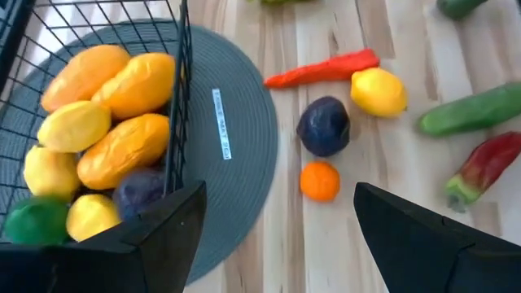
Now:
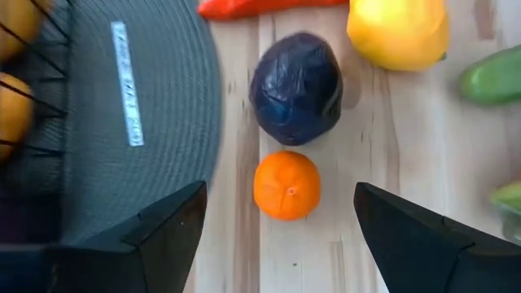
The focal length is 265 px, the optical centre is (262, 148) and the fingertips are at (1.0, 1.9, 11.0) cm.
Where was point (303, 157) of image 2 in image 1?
[329, 163]
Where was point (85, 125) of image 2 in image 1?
[196, 147]
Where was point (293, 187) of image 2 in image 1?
[325, 179]
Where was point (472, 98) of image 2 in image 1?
[425, 131]
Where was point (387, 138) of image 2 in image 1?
[378, 155]
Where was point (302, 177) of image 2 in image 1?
[330, 173]
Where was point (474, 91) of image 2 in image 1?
[425, 127]
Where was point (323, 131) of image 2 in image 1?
[340, 149]
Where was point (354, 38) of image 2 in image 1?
[355, 99]
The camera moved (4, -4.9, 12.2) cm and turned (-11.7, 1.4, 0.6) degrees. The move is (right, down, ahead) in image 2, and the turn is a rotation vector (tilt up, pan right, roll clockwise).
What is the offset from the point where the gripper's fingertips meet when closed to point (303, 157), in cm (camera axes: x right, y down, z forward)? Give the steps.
Match in image 1: (329, 163)
Lens distortion: small
Corrected for the turn = (329, 163) rotated by (11.7, -1.4, -0.6) degrees = (323, 108)
Disparity in y = 108 - 157 = -49 px
Pixels from centre = 108 - 148 = -40 px
Depth = (focal length · move down - pixels from centre · move ahead) / disparity = (265 · (-4.9) - (-40) · 12.2) / (-49) = (-1298.5 - (-488)) / (-49) = -810.5 / (-49) = 16.5 cm
Right of the camera = (x - centre x) · depth / focal length = (303 - 262) · 16.5 / 265 = 2.6 cm
Down from the camera = (y - centre y) · depth / focal length = (157 - 148) · 16.5 / 265 = 0.6 cm
Offset = (right, down, depth) - fingertips = (2.6, 0.6, 16.5) - (1.0, 1.9, 11.0) = (1.6, -1.3, 5.5) cm
Would the fingertips close on that exact spot? no
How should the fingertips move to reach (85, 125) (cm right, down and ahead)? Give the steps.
Match in image 1: (196, 147)
Lens distortion: small
Corrected for the turn = (196, 147) rotated by (11.7, -1.4, -0.6) degrees = (187, 93)
Disparity in x = 187 - 85 = 102 px
Pixels from centre = 187 - 262 = -75 px
Depth = (focal length · move right - pixels from centre · move ahead) / disparity = (265 · 4 - (-75) · 12.2) / 102 = (1060 - (-915)) / 102 = 1975 / 102 = 19.4 cm
Right of the camera ≈ -13.2 cm
Down from the camera ≈ -1.7 cm
Offset = (right, down, depth) - fingertips = (-13.2, -1.7, 19.4) - (1.0, 1.9, 11.0) = (-14.2, -3.6, 8.4) cm
Would the fingertips close on that exact spot? no
